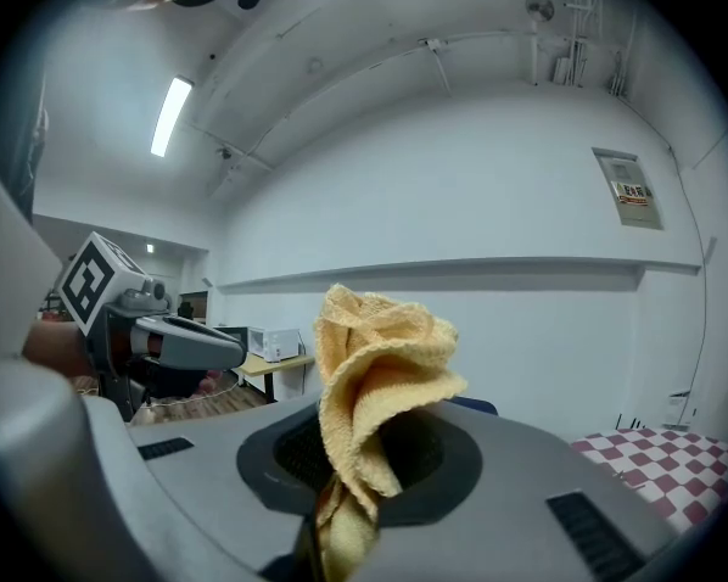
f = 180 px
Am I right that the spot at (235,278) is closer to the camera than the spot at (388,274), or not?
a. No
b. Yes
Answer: a.
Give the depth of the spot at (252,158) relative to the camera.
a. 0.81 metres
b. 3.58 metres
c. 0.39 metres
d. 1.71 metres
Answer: d.
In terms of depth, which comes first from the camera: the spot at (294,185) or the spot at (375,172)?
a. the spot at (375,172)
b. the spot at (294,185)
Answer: a.
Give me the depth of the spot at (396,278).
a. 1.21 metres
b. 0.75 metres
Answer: a.
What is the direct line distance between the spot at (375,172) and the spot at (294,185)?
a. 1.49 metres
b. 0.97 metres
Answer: b.
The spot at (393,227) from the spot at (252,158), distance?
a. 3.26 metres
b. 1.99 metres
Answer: b.
